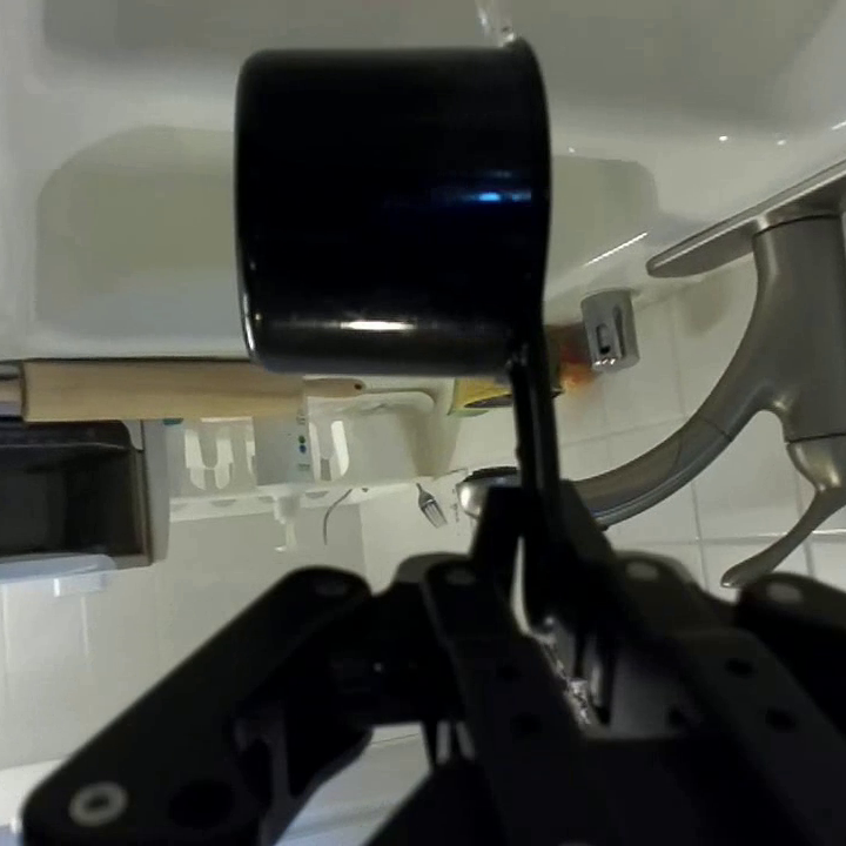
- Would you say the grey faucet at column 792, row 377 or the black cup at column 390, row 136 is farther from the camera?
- The grey faucet.
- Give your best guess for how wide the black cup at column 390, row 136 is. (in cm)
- 5.2 cm.
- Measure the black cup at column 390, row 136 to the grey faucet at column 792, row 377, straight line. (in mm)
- 491 mm.
